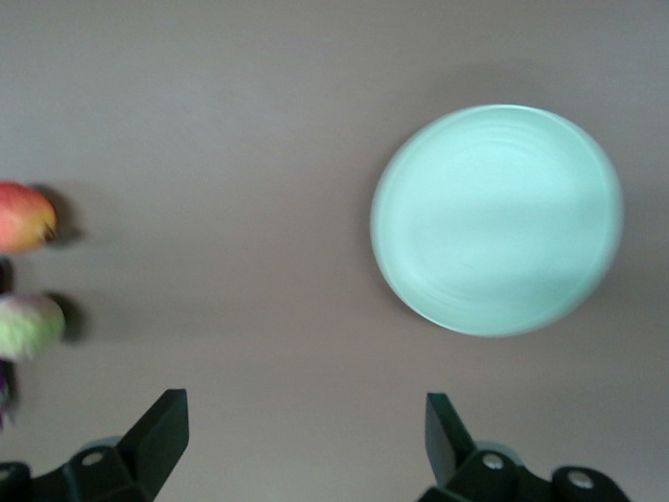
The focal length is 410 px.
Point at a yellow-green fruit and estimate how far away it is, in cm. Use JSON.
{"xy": [31, 318], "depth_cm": 45.4}
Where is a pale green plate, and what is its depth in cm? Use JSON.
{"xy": [498, 206], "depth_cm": 40.7}
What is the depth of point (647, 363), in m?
0.42
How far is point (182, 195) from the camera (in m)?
0.45
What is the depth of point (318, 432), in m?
0.50
